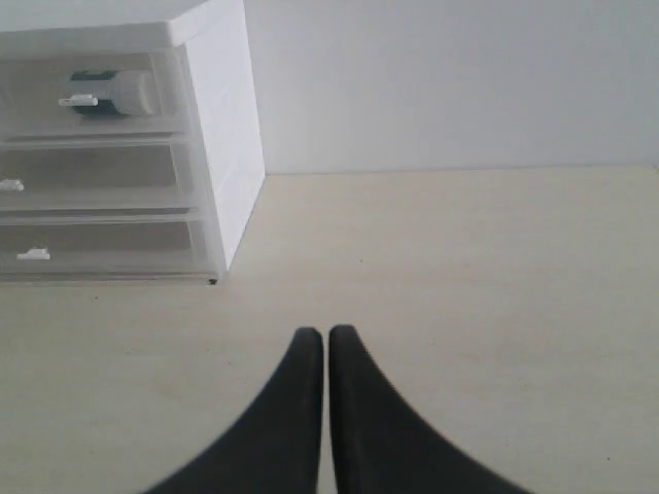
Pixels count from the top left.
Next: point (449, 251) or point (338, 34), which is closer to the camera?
Point (449, 251).
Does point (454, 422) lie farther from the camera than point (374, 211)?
No.
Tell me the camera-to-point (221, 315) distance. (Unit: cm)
44 centimeters.
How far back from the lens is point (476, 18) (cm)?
58 centimeters.
